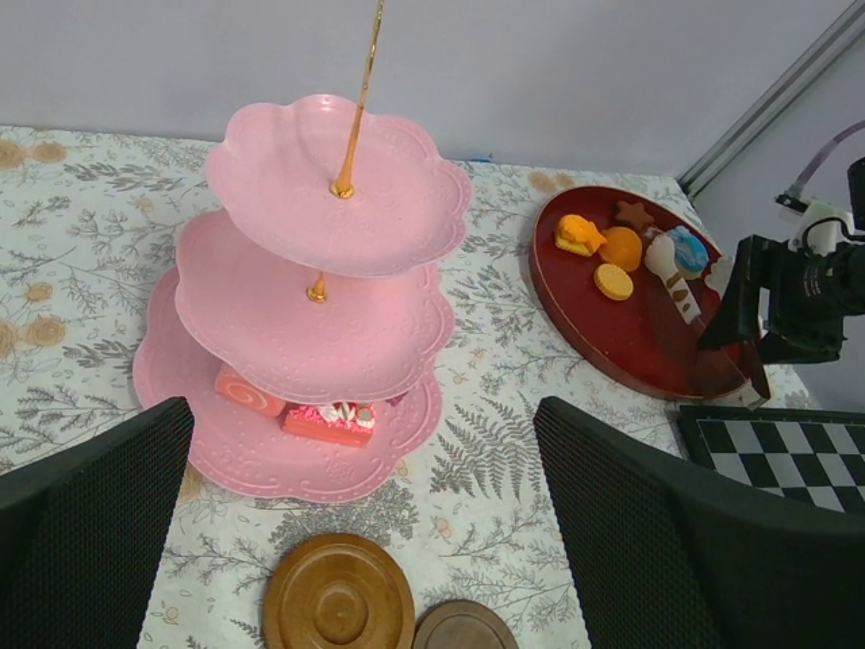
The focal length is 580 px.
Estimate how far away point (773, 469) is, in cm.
58.2
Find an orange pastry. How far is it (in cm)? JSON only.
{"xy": [580, 239], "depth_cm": 68.0}
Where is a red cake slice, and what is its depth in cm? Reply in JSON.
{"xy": [341, 422], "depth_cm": 45.4}
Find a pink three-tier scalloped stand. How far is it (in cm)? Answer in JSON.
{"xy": [349, 348], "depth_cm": 40.4}
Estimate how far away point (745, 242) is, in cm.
56.8
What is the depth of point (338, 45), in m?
0.571
